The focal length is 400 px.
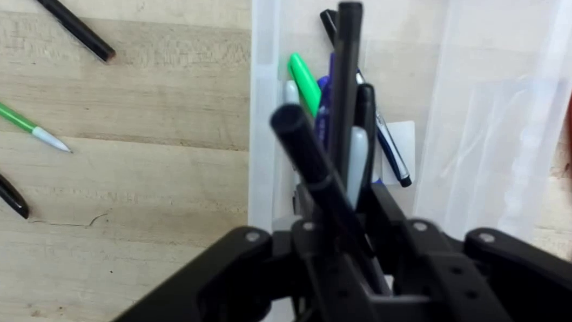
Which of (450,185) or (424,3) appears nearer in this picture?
(424,3)

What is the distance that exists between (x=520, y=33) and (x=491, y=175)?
0.13m

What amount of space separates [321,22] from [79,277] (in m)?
0.31

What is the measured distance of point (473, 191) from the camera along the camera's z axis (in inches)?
9.66

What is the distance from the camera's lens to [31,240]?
34.8 centimetres

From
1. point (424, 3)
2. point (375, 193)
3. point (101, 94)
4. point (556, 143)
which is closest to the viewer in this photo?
point (375, 193)

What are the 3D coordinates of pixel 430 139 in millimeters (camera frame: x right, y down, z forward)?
(113, -16, 314)

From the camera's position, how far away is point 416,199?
32.9 centimetres

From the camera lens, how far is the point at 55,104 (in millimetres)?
310

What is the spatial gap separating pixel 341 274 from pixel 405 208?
0.826 ft

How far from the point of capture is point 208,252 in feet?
0.37

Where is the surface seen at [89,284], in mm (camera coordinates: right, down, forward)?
(-184, 116, 362)

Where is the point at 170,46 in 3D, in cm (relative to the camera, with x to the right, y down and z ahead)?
(-8.7, -8.6, 29.7)

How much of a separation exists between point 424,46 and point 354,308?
0.26 meters

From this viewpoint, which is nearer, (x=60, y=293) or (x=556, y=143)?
(x=556, y=143)

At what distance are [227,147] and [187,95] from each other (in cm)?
5.2

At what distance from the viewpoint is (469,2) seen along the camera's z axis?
28.5 centimetres

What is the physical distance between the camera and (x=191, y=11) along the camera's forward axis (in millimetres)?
290

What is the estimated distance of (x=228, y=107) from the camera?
0.31m

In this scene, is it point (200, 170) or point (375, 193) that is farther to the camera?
point (200, 170)

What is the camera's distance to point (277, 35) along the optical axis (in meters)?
0.18

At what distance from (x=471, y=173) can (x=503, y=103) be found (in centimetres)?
5.0

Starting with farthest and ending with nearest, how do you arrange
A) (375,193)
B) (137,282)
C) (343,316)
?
(137,282) > (375,193) > (343,316)
